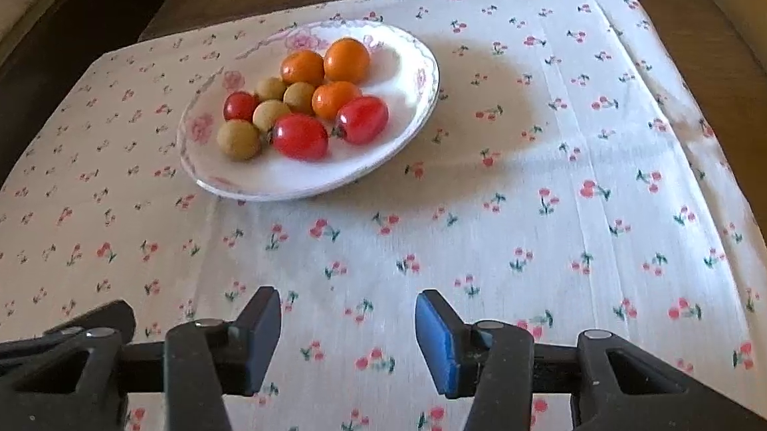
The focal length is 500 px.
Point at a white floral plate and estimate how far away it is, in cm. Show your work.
Position in the image: (402, 78)
Edges: (186, 171), (428, 50)
Size in pixels = √((428 − 186)² + (171 − 50)²) = 271 px
Physical size ≈ 17.9 cm
Distance from the camera = focal length × physical size ÷ size in pixels = 500 × 17.9 ÷ 271 = 33.0 cm
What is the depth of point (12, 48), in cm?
46.6
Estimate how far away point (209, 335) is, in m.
0.096
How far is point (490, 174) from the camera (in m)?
0.286
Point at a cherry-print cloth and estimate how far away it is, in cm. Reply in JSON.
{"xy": [565, 192], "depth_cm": 26.5}
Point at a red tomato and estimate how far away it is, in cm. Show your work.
Position in the image: (361, 117)
Edges: (339, 130), (387, 109)
Size in pixels = √((387 − 339)² + (130 − 109)²) = 52 px
Physical size ≈ 3.3 cm
Distance from the camera = focal length × physical size ÷ size in pixels = 500 × 3.3 ÷ 52 = 31.7 cm
